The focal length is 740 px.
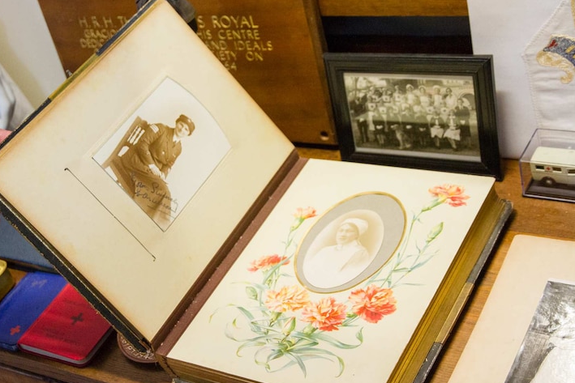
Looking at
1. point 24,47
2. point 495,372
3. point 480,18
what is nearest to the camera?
point 495,372

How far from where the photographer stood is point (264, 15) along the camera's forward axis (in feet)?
3.55

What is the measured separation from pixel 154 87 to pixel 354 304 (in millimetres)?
363

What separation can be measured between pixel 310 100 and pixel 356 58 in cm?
17

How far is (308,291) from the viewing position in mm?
865

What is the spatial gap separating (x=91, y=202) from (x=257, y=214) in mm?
250

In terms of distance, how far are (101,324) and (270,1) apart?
0.51m

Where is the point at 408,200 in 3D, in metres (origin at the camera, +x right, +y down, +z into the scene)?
(0.15, 0.01, 0.93)

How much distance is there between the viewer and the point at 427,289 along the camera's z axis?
0.82 m

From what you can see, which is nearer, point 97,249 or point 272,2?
point 97,249

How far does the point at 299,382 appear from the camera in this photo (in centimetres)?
77

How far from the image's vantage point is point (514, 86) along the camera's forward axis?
0.96 meters

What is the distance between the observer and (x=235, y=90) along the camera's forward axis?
1.01 m

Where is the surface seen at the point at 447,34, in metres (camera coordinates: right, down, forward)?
(0.22, -0.21, 1.01)

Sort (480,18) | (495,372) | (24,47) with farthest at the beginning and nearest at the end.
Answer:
(24,47), (480,18), (495,372)

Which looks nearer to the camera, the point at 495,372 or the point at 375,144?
the point at 495,372

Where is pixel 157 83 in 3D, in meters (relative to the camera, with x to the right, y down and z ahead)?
(-0.16, -0.14, 0.92)

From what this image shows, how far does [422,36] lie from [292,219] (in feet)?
1.04

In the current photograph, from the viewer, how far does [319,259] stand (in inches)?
35.4

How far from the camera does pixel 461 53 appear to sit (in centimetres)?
103

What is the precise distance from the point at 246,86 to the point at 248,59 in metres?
0.05

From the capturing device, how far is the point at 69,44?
52.1 inches

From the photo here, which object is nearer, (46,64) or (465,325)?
(465,325)
